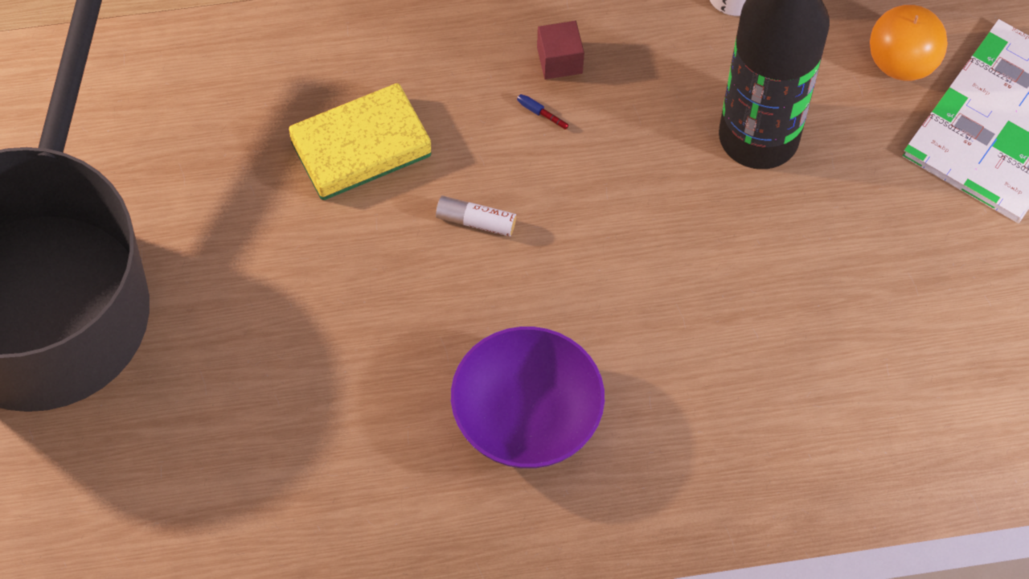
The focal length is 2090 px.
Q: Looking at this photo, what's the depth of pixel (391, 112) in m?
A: 1.92
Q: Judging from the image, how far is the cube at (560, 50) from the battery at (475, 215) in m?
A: 0.18
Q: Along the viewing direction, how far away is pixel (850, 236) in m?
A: 1.89
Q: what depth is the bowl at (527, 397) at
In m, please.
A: 1.81
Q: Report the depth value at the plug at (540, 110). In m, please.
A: 1.94
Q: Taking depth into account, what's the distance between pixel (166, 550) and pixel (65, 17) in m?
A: 1.18
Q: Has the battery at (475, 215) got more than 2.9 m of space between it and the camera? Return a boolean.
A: false
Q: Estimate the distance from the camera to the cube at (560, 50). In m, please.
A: 1.94
